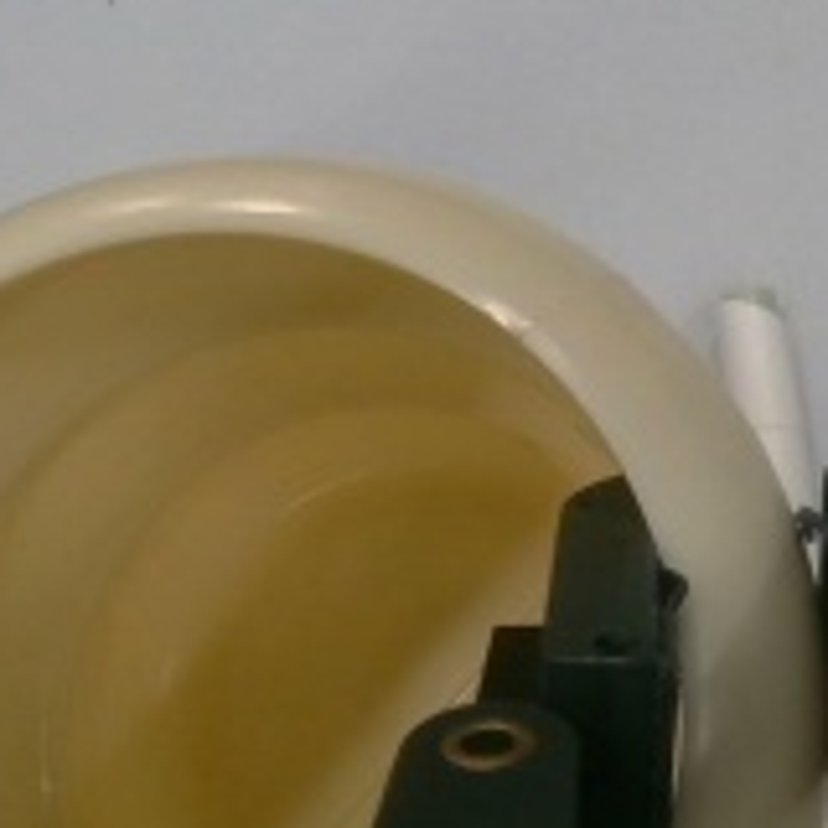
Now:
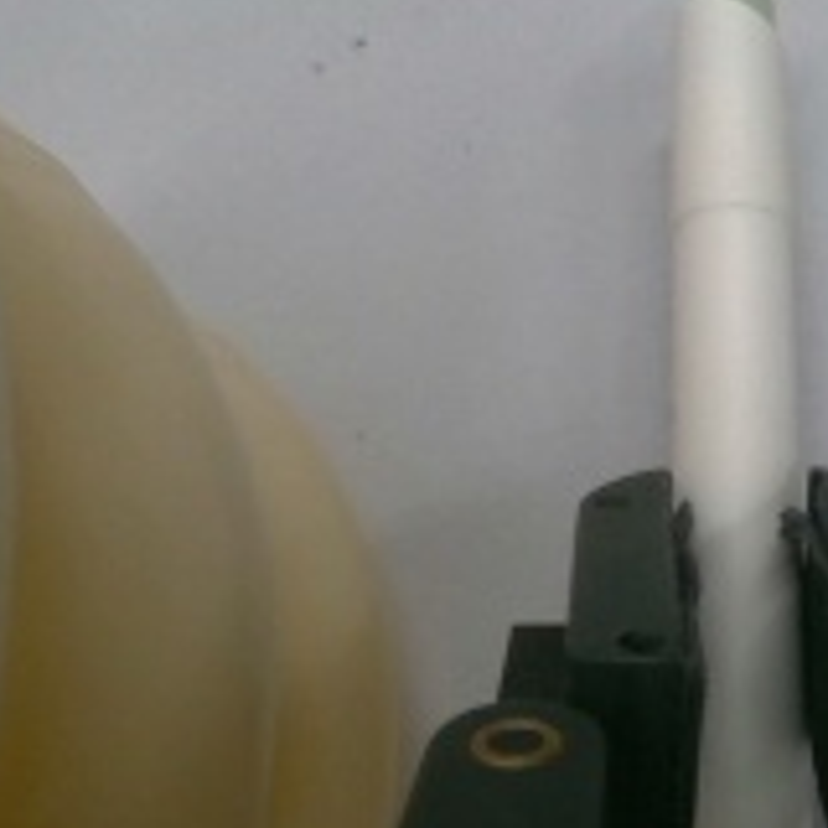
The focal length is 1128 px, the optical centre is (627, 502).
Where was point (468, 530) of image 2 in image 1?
hidden
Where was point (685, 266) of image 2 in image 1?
[771, 446]
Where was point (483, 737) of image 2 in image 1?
on the gripper
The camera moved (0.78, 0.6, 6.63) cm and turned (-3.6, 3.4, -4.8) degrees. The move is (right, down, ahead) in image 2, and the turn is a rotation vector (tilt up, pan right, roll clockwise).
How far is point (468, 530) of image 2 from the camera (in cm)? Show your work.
Same point in image 1: hidden, so can't triangulate
Estimated depth ≈ 12.6 cm
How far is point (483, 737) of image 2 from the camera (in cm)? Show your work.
Same point in image 1: it moves with the camera, so can't triangulate
Estimated depth ≈ 6.9 cm
